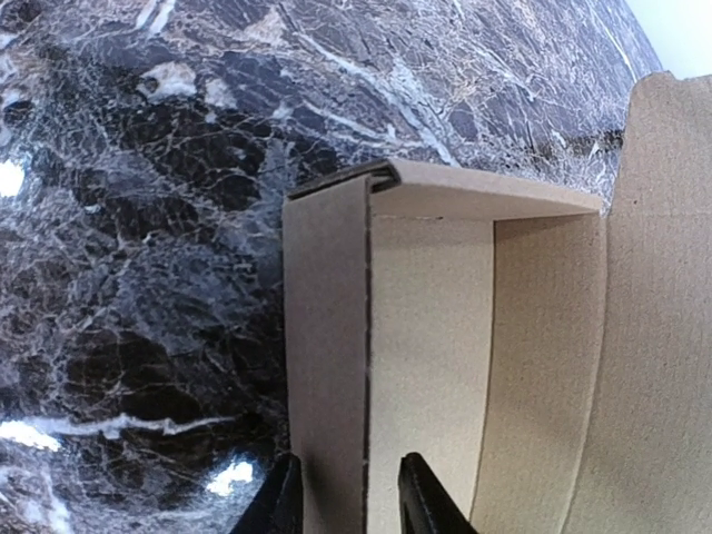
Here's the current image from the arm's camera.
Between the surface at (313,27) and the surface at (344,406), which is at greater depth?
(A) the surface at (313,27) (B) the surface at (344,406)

A

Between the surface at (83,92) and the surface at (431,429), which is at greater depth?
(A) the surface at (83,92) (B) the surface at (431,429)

B

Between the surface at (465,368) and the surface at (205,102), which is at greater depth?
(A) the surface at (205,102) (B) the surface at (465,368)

B

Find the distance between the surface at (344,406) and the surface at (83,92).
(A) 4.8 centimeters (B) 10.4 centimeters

B

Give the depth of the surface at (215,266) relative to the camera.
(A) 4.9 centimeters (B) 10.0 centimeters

B

